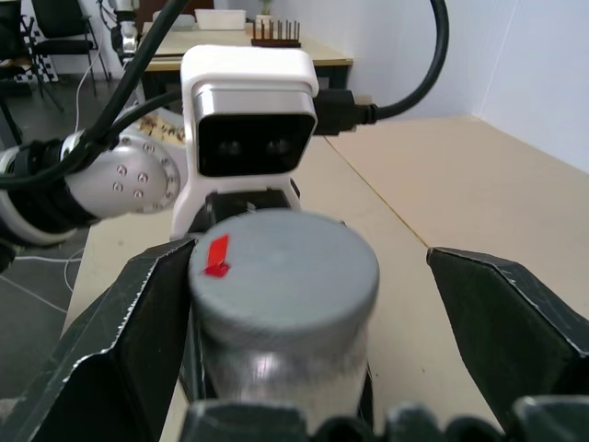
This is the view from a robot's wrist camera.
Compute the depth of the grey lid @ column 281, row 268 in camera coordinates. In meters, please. 0.08 m.
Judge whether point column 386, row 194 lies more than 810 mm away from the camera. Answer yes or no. No.
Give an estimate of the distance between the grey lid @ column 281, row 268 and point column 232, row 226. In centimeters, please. 3 cm.
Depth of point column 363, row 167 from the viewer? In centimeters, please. 58 cm.
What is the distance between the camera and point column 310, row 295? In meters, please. 0.08 m.
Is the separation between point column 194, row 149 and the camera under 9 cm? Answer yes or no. No.
